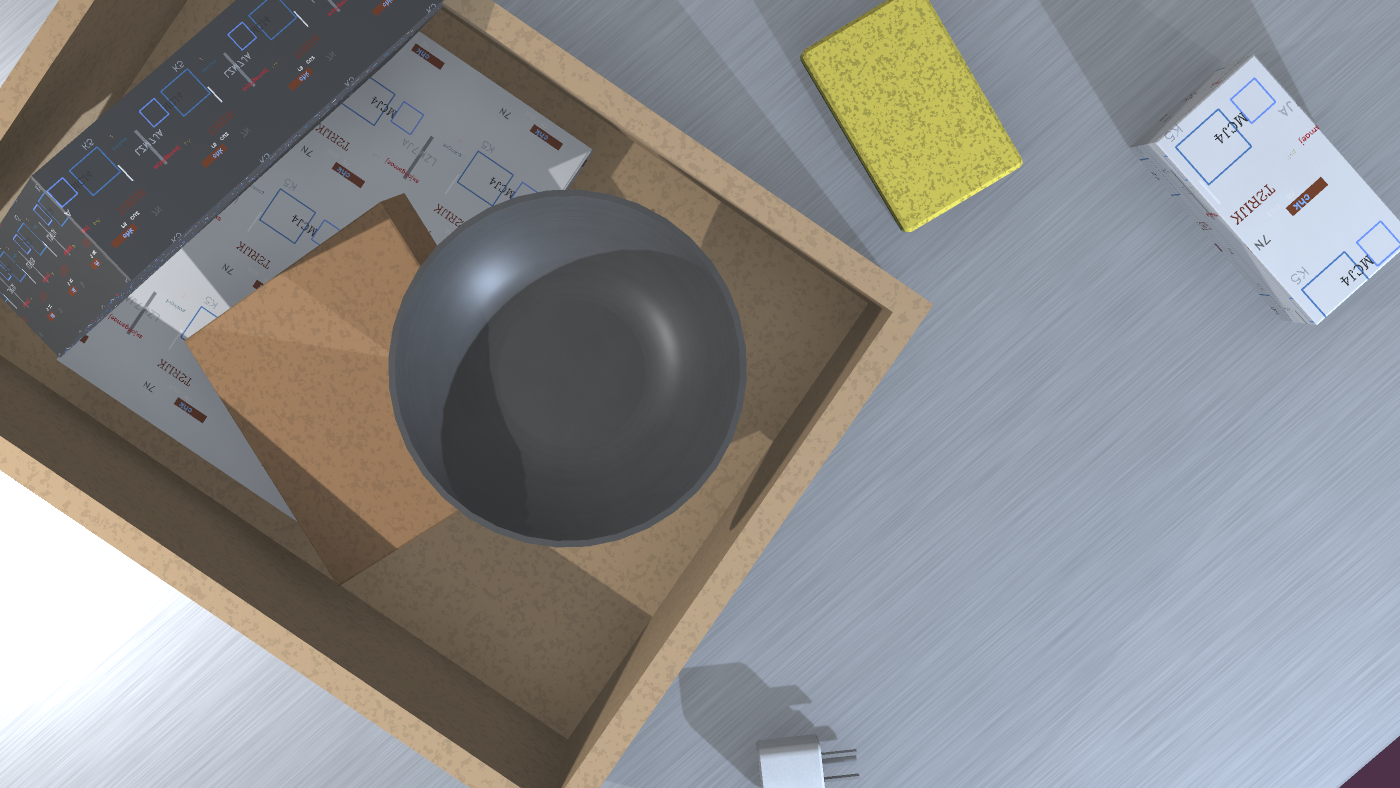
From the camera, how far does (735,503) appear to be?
1.341 metres

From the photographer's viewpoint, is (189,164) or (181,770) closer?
(189,164)

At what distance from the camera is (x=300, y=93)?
1135mm

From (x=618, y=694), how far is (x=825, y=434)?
0.168 meters

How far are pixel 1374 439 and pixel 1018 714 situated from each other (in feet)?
0.761

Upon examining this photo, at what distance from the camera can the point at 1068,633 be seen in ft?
4.527

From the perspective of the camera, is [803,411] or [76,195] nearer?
[76,195]

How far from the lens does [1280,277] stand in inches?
50.84

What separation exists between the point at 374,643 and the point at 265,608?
0.091 metres

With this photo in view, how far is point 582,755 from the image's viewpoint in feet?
4.048

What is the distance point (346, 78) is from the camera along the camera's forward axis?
1144 mm

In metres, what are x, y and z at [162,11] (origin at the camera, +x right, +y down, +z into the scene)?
(-0.267, -0.190, 1.322)

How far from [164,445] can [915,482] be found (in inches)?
15.24

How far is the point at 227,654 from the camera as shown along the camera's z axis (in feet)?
4.524

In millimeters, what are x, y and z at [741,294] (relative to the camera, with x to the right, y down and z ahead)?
(21, -51, 1366)

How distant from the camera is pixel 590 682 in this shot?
1377 mm

